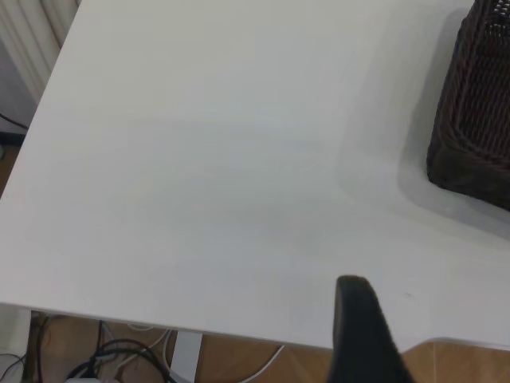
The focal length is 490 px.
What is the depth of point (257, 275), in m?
0.483
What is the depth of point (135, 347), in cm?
133.8
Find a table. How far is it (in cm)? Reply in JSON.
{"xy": [200, 160], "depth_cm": 54.0}
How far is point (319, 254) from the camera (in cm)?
49.7
